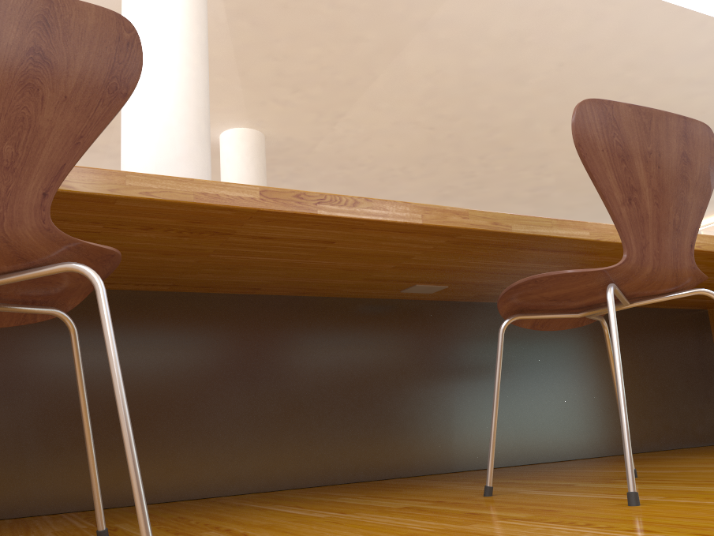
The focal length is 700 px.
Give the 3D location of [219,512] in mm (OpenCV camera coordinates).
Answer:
(-280, 500, 1425)

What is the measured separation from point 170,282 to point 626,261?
3.72 feet

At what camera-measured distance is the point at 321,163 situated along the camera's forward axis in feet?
24.4

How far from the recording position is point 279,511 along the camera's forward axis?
1353 mm

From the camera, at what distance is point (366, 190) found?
26.8 ft

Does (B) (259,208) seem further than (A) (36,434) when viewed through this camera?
No

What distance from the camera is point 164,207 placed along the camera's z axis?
4.16 ft

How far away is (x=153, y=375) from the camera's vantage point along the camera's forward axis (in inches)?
73.3

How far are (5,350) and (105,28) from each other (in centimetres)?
110

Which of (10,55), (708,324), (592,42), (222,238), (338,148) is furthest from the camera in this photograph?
(338,148)

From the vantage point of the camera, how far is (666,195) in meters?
1.29

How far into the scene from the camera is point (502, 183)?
27.0 ft

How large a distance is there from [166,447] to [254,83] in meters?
4.44

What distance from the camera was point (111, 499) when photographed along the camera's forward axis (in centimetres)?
174

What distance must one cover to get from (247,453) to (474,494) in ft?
2.43

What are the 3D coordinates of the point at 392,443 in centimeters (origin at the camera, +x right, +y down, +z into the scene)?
(11, 54, 214)

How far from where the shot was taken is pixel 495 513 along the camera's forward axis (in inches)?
42.7

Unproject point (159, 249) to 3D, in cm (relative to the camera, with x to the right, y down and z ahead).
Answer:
(-43, -4, 153)

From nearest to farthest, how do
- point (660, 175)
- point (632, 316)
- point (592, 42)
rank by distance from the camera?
1. point (660, 175)
2. point (632, 316)
3. point (592, 42)

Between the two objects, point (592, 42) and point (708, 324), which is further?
point (592, 42)

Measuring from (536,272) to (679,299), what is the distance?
0.97 m

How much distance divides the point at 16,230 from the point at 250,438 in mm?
1237

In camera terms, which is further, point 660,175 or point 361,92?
point 361,92
